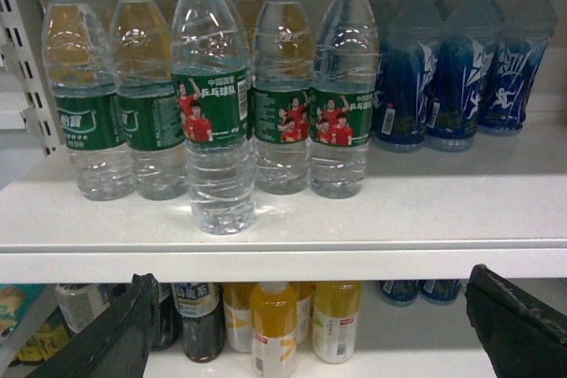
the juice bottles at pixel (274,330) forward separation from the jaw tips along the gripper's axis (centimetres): 25.8
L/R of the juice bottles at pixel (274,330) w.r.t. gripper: left
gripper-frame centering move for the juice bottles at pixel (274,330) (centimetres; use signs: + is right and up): (-1.4, -32.4)
